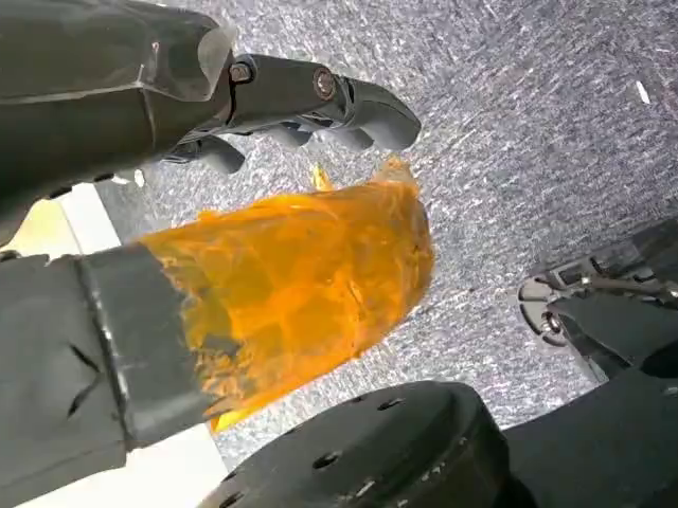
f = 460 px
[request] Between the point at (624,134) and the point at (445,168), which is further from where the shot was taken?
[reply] That's the point at (445,168).
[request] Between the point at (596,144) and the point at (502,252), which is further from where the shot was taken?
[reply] That's the point at (502,252).
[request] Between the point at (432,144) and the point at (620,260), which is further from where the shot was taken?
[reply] That's the point at (432,144).
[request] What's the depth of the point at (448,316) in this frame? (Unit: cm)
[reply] Around 58.4 centimeters.
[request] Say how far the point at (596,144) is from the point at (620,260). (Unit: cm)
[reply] About 10.9 centimeters apart.
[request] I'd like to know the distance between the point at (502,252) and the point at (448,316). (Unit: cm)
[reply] Somewhere around 10.9 centimeters.
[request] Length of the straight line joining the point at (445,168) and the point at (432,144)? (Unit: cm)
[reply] It's about 3.2 centimeters.
